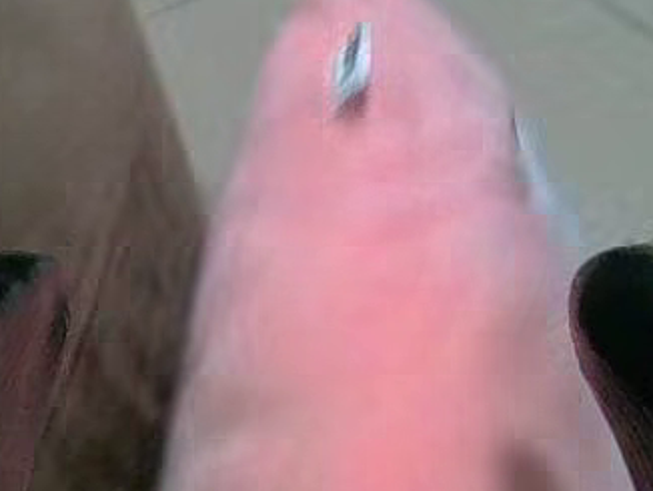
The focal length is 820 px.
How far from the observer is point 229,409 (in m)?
0.164

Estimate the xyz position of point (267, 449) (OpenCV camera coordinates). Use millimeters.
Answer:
(-11, 37, 152)

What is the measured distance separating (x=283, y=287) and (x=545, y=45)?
67.0cm

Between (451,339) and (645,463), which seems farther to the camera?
(451,339)

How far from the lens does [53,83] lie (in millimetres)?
251

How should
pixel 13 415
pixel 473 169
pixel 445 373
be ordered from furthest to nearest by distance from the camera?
1. pixel 473 169
2. pixel 445 373
3. pixel 13 415

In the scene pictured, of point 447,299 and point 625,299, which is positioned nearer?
point 625,299

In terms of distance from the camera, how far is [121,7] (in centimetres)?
32.9

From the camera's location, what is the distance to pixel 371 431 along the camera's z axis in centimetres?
14.5

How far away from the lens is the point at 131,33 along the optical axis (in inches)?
12.77

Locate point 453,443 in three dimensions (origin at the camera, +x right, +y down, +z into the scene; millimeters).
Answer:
(22, 34, 144)

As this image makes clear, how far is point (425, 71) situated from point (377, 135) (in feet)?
0.110

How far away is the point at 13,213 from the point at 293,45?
0.090 m

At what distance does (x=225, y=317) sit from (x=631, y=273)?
0.343 ft

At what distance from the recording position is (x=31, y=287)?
0.090 meters

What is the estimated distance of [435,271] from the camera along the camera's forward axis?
0.176 meters

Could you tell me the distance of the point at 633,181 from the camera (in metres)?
0.659
